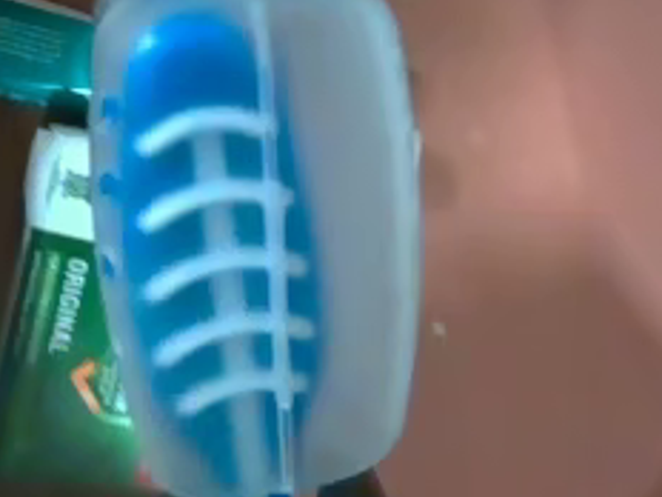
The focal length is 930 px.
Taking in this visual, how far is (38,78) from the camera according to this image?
0.220m

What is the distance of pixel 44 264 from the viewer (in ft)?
0.706

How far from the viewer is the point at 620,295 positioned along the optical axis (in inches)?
10.91

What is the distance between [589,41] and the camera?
24.5 centimetres

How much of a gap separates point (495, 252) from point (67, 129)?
0.131 m

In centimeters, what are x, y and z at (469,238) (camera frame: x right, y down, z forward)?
(3.9, -0.3, 27.5)

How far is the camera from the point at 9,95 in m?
0.221

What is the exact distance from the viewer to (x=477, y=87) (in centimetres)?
26.6

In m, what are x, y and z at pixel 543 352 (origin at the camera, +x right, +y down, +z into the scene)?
(0.062, 0.030, 0.288)

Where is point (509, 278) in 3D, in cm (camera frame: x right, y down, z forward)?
(5.1, 0.8, 28.1)

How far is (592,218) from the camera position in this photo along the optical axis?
0.914ft

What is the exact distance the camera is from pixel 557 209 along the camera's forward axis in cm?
28.0

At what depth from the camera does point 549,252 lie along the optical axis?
0.282 m

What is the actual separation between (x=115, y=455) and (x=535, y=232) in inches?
5.33

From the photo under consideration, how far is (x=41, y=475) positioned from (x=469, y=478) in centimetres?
12.1
